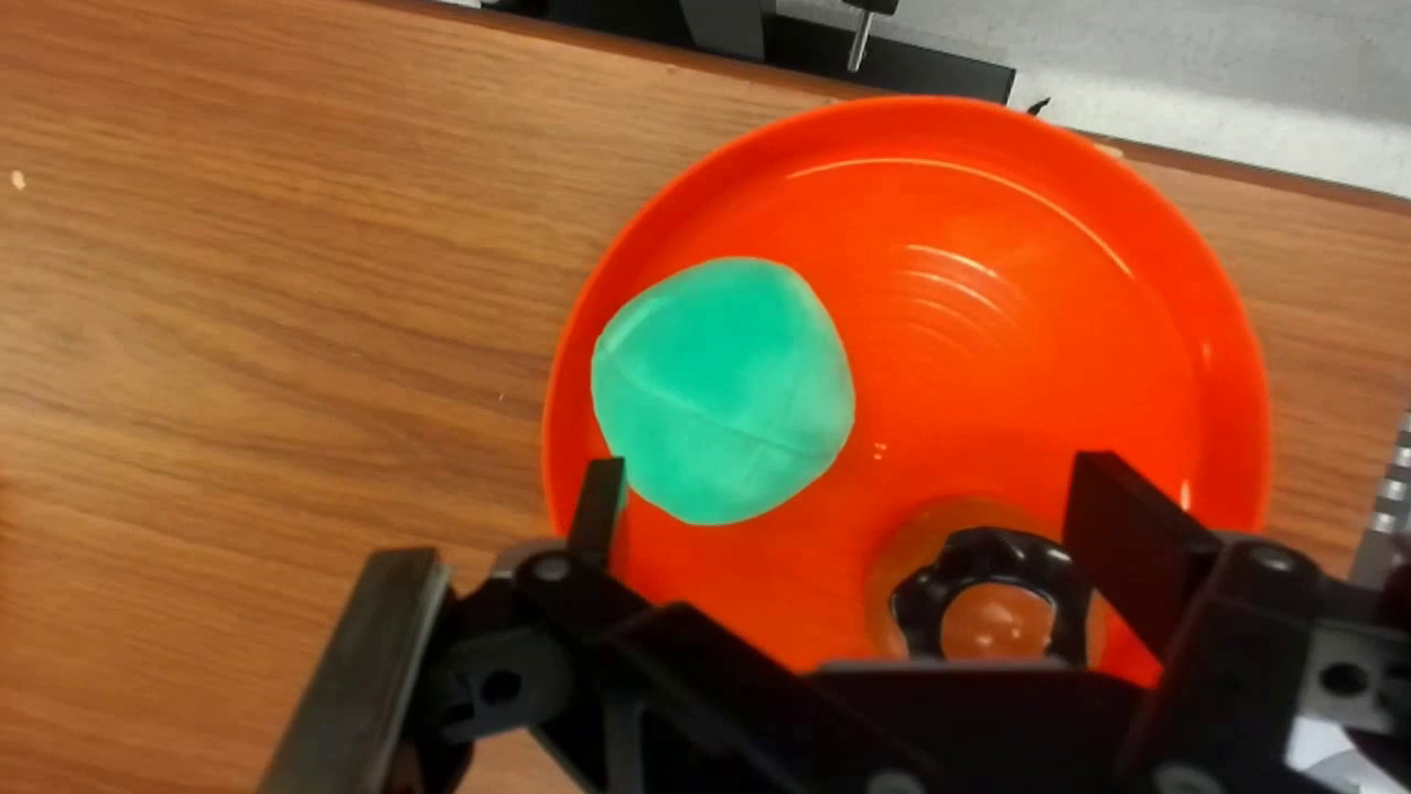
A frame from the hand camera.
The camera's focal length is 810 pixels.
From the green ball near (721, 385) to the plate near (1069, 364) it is four inches.
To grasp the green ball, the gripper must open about two inches.
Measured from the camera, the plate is nine inches away.
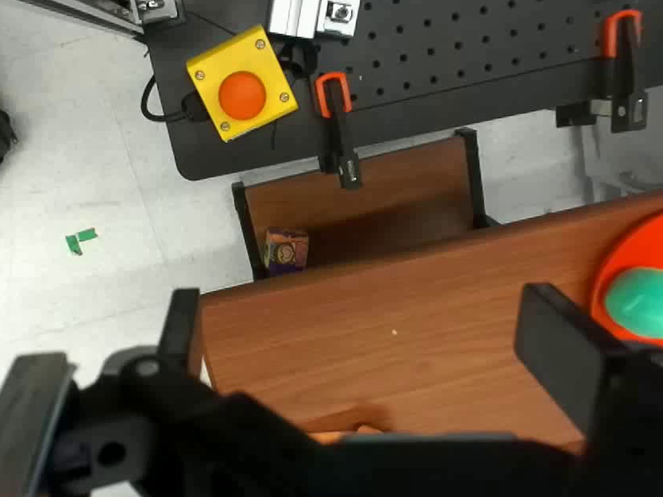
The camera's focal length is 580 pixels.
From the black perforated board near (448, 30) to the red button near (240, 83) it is eight inches.
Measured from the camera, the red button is twenty inches away.
